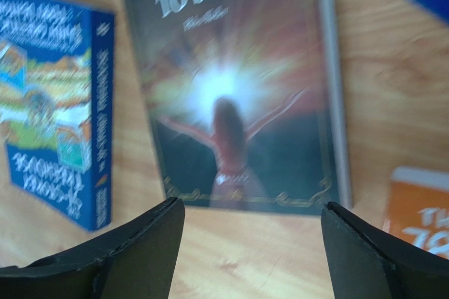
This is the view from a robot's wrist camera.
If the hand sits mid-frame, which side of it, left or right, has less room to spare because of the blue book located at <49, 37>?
left

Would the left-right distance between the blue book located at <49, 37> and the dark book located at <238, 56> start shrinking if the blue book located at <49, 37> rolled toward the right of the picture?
yes

